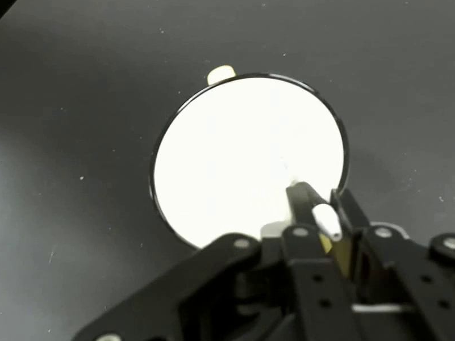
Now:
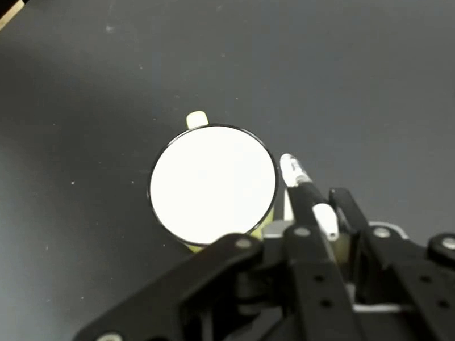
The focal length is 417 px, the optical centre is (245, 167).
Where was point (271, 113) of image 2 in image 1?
[333, 68]
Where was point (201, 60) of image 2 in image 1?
[237, 13]
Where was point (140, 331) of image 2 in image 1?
on the gripper
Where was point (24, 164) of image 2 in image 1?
[27, 159]
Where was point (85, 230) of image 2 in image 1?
[95, 237]
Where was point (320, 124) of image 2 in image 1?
[404, 76]
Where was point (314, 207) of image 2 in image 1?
on the gripper
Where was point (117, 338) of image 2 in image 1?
on the gripper
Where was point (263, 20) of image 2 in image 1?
out of view
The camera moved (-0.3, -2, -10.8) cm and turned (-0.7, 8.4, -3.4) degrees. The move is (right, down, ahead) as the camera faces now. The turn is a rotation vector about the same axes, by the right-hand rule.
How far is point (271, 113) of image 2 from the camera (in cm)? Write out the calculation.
Same point in image 1: (333, 68)
Lens distortion: small
Corrected for the turn = (333, 68) rotated by (0.7, -8.4, 3.4) degrees = (277, 68)
Shift in y = 68 - 113 = -45 px
Pixels from centre = 68 - 167 = -99 px
Depth = (focal length * move down - pixels from centre * move ahead) / shift = (417 * (-2) - (-99) * (-10.8)) / (-45) = (-834 - 1069.2) / (-45) = -1903.2 / (-45) = 42.3 cm
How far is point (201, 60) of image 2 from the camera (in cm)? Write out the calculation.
Same point in image 1: (237, 13)
Lens distortion: small
Corrected for the turn = (237, 13) rotated by (0.7, -8.4, 3.4) degrees = (185, 3)
Shift in y = 3 - 60 = -57 px
Pixels from centre = 3 - 167 = -164 px
Depth = (focal length * move down - pixels from centre * move ahead) / shift = (417 * (-2) - (-164) * (-10.8)) / (-57) = (-834 - 1771.2) / (-57) = -2605.2 / (-57) = 45.7 cm
